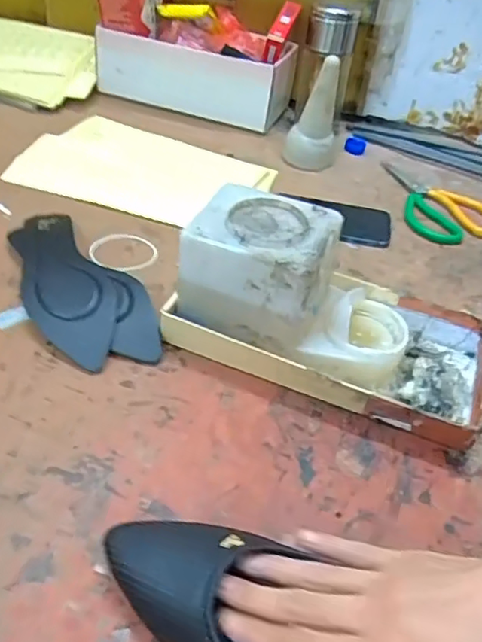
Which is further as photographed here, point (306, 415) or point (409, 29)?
point (409, 29)

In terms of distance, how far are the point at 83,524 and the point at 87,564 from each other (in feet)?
0.09

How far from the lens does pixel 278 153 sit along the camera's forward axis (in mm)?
819

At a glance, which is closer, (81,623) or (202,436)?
(81,623)

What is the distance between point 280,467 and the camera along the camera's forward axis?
444mm

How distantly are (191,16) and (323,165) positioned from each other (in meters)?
0.29

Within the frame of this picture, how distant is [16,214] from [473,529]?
1.848 feet

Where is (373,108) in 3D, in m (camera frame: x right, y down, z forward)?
(0.205, -0.334, 0.914)

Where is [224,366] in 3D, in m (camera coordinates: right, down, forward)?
(-0.016, 0.041, 0.516)

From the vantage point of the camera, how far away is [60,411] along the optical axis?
461 mm

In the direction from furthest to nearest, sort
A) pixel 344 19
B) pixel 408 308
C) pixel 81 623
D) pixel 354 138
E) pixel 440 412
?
pixel 354 138
pixel 344 19
pixel 408 308
pixel 440 412
pixel 81 623

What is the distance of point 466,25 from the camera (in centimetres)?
81.5

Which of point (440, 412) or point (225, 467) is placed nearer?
point (225, 467)

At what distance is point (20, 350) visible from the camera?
0.51m

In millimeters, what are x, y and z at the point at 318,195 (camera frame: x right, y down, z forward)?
(99, -164, 757)

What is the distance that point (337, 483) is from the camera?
43.7 centimetres

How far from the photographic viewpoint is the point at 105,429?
1.482 ft

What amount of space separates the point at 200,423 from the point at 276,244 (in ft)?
0.52

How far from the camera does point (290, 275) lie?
441 mm

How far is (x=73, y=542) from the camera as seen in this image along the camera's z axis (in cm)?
38.2

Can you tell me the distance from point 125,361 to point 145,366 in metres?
0.02

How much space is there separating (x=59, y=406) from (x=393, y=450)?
27.3 cm

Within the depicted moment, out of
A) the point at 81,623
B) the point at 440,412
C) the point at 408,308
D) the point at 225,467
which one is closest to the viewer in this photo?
the point at 81,623
